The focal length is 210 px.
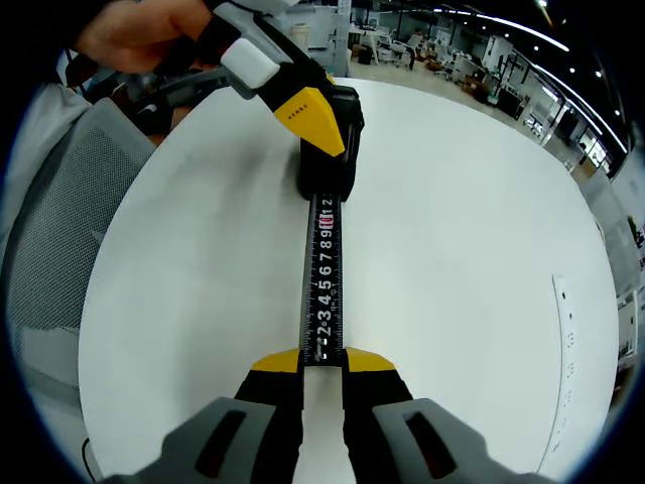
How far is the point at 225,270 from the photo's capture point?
0.492 feet

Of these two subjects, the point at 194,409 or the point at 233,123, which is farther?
the point at 233,123

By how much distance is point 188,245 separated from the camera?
0.159 metres

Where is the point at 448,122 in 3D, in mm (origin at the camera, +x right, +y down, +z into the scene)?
(218, -225, 286)

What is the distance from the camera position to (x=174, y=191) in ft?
0.619

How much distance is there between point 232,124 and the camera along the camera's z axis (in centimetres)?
25.0

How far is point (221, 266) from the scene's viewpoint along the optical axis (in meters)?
0.151

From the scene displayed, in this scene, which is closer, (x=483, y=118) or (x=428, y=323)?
(x=428, y=323)

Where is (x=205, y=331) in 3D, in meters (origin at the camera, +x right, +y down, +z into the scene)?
(-0.087, 0.059, 0.127)

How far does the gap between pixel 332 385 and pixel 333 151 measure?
0.153m

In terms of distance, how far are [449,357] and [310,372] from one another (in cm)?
10.1

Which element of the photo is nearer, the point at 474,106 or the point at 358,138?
the point at 358,138

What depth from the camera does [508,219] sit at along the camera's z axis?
0.189 m

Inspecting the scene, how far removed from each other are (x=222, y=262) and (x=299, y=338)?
0.084m

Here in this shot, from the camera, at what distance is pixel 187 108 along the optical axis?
727 mm

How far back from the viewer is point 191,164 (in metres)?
0.208

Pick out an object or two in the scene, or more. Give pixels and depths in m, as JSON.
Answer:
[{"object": "blade", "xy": [326, 282], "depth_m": 0.129}]

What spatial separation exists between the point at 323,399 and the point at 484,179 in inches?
11.93
